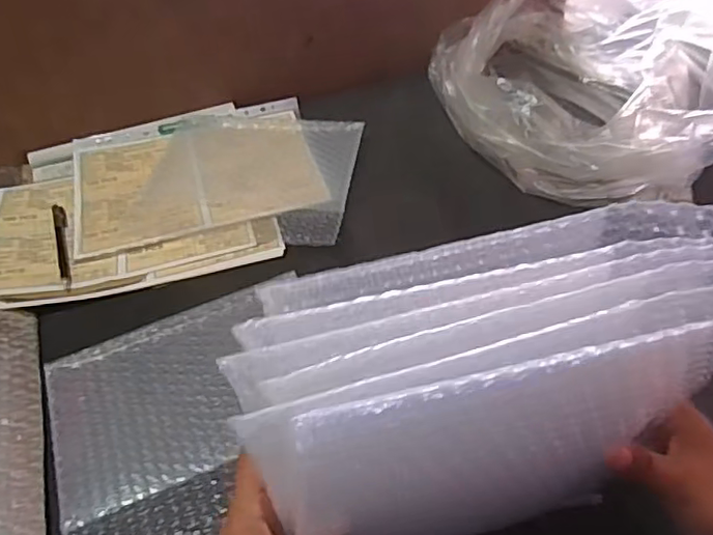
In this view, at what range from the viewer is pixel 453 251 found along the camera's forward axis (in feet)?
0.98

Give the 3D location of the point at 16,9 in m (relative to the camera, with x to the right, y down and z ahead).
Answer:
(-0.411, -0.311, 0.739)

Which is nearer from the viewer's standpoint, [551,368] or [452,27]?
[551,368]

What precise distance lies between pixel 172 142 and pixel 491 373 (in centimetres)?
69.2

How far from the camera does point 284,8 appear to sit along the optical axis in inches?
32.54

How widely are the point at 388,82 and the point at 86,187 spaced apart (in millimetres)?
455

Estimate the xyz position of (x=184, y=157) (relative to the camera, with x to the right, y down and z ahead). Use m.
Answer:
(-0.224, -0.144, 0.799)

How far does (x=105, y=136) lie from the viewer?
0.84m

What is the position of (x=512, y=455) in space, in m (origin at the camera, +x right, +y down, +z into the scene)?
(0.075, 0.090, 0.294)

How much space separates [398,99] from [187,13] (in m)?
0.32

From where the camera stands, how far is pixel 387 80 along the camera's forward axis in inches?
36.49

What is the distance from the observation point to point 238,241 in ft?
2.27

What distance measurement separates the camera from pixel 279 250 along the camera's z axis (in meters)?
0.67

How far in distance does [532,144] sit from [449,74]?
0.16 meters

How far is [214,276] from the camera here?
65.9cm

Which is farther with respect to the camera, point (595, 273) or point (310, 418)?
point (595, 273)

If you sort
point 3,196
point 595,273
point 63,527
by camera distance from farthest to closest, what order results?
point 3,196, point 63,527, point 595,273

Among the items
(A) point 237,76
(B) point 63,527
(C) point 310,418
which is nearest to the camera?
(C) point 310,418

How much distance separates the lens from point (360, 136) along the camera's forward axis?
800 mm

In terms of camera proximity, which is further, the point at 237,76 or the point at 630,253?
the point at 237,76

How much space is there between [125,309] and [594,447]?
0.48m

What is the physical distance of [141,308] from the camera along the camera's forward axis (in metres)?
0.64

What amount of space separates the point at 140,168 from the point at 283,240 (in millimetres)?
246
